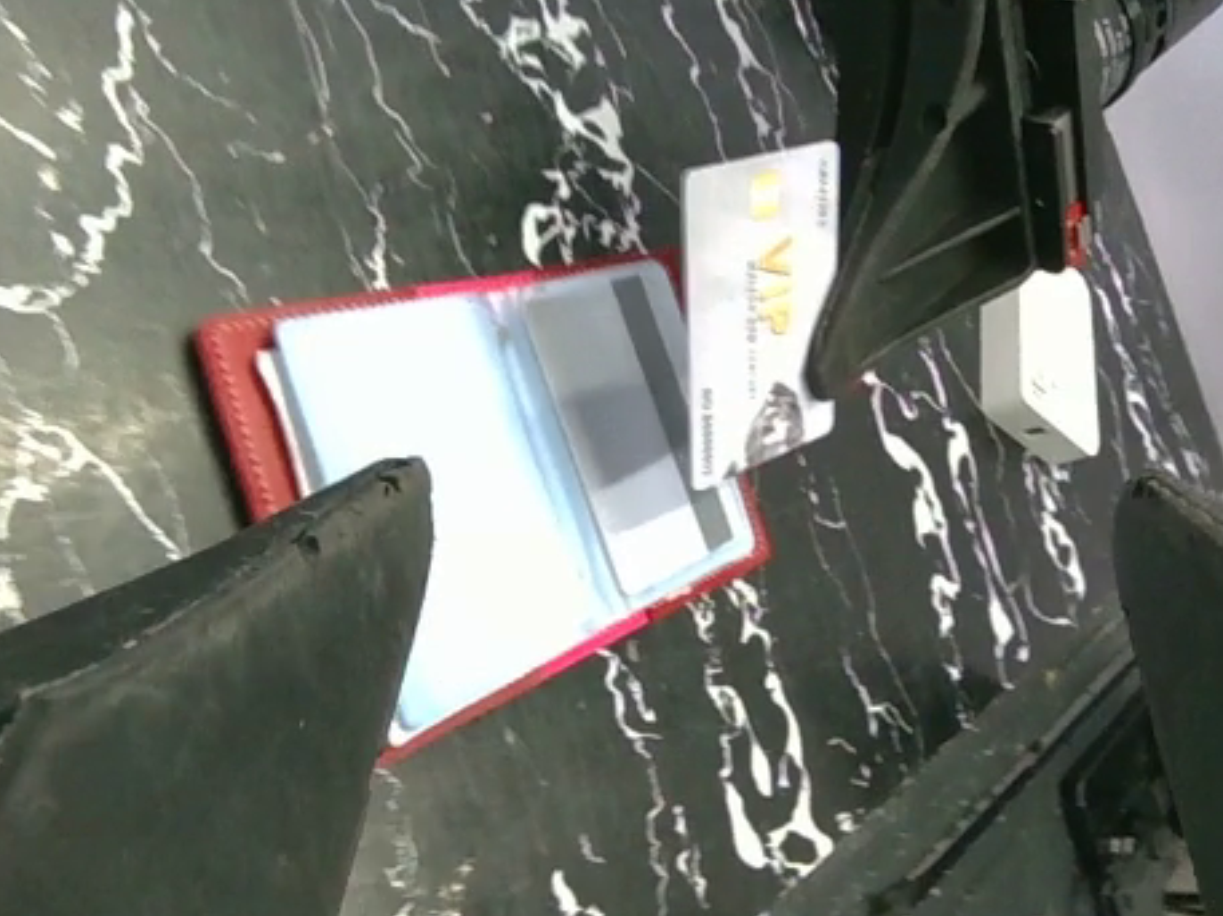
Input: What is the longest dimension of the thin credit card near (764, 199)? Answer in mm. A rough figure will do.
Output: 83 mm
